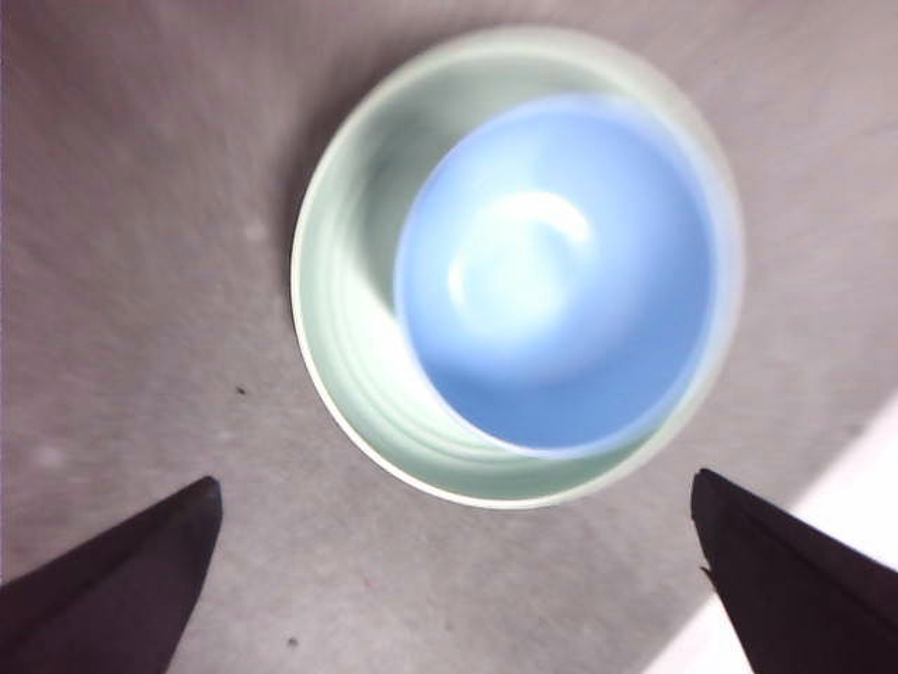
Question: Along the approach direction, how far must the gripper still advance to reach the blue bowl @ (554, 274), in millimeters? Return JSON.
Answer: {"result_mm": 189}

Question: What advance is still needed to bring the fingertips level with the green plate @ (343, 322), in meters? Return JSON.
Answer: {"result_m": 0.159}

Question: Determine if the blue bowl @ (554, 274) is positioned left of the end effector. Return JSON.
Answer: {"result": false}

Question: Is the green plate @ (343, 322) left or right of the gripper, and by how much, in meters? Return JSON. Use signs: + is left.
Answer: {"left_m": 0.052}

